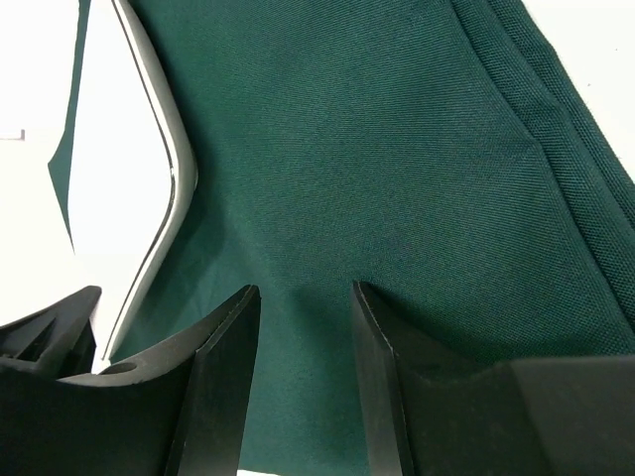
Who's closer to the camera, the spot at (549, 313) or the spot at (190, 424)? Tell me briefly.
The spot at (190, 424), it seems.
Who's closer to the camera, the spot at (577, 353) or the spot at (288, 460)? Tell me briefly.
The spot at (577, 353), it seems.
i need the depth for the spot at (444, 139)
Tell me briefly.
About 10.9 cm.
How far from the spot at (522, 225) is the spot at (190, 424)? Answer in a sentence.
It comes to 8.7 cm.
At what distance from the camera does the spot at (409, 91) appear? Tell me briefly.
Looks like 11.1 cm.
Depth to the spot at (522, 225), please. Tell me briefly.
Roughly 9.8 cm from the viewpoint.
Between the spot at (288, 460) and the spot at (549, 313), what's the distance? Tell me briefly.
14.7 cm
